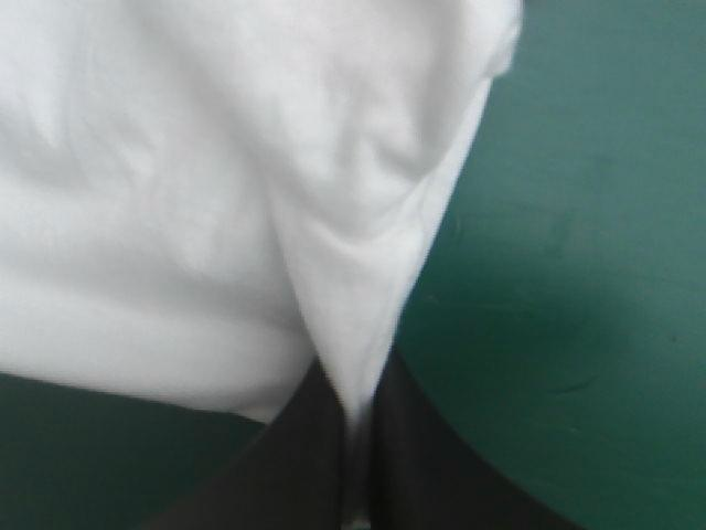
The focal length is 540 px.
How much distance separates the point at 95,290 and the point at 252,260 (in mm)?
36

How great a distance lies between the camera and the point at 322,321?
11.1 centimetres

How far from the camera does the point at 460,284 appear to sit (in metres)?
0.11

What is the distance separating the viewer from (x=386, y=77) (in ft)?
0.33

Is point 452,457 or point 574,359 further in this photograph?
point 574,359

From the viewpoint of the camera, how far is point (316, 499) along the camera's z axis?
0.07 m

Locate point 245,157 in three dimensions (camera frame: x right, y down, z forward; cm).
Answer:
(-2.1, -1.6, 10.7)

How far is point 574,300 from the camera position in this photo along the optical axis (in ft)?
0.37

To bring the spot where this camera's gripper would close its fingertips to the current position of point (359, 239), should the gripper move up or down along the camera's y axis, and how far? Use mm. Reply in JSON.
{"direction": "up", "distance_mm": 32}

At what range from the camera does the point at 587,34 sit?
0.329ft

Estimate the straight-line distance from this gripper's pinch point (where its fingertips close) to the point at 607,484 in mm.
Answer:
60

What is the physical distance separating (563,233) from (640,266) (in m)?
0.02

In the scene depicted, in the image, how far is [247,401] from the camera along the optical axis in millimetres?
124

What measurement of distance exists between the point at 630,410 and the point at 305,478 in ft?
0.27

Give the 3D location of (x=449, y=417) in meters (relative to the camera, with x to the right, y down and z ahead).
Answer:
(0.022, 0.040, 0.121)

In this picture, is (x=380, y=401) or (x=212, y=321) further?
(x=212, y=321)

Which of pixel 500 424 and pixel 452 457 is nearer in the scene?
pixel 452 457

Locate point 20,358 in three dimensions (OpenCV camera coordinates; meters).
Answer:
(-0.073, 0.026, 0.121)

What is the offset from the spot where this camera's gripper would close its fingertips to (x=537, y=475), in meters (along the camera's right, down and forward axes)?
(0.040, 0.021, 0.001)

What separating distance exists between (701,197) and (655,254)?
1.4 centimetres

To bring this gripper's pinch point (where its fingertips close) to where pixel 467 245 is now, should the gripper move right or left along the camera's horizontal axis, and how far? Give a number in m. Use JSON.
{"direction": "right", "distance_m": 0.022}

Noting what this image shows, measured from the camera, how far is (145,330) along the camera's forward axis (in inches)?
4.73

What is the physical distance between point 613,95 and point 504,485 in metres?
0.07

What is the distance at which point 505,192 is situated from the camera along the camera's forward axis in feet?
0.35

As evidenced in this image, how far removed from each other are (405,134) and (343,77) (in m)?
0.02
